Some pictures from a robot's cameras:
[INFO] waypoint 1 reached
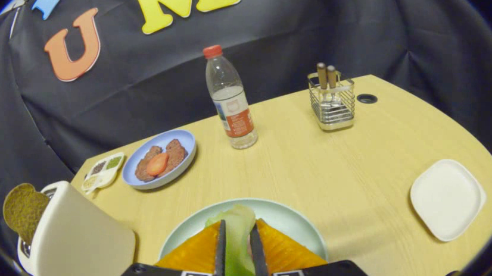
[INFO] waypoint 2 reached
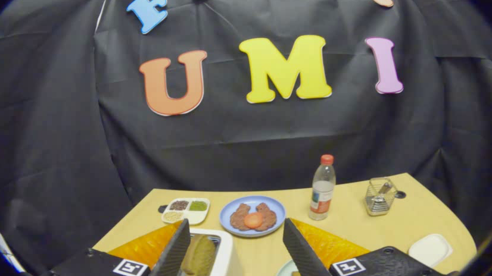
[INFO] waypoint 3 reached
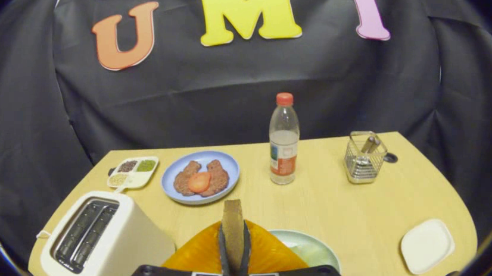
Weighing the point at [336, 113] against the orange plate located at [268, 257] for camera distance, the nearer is the orange plate located at [268, 257].
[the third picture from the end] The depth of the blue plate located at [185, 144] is 46.7 centimetres.
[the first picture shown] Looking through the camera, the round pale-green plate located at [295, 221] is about 20.6 centimetres away.
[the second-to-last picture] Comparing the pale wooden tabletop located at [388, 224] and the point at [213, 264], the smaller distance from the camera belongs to the point at [213, 264].
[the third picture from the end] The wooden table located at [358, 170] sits 26.6 centimetres from the camera.
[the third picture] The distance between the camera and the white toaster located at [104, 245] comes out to 13.0 centimetres.
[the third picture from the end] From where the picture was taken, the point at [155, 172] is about 37.9 centimetres away.
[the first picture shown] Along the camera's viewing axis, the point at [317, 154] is 32.8 centimetres out.
